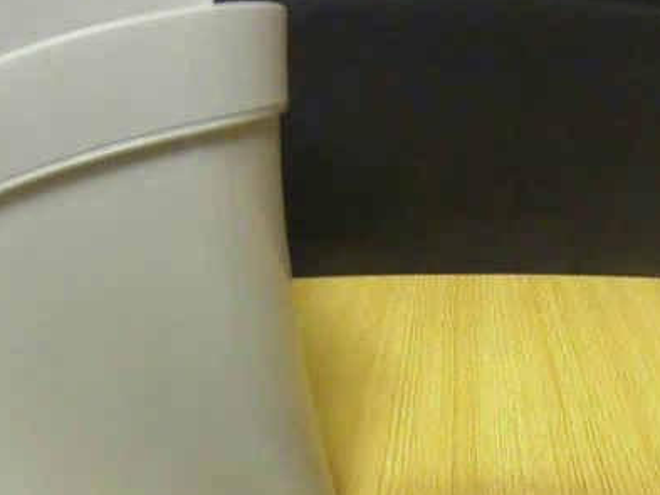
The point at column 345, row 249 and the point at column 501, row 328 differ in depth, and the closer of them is the point at column 501, row 328.
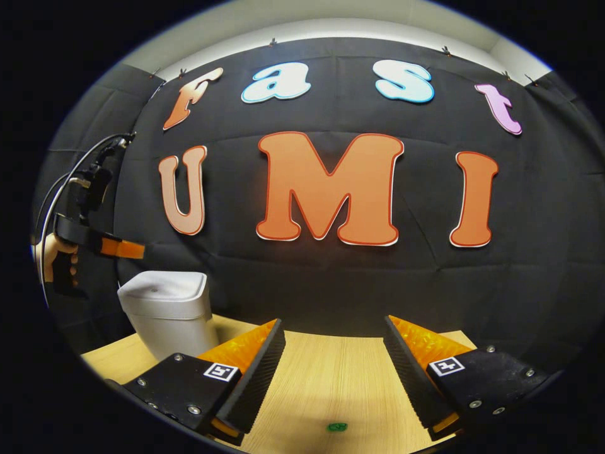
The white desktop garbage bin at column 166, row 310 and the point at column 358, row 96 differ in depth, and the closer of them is the white desktop garbage bin at column 166, row 310.
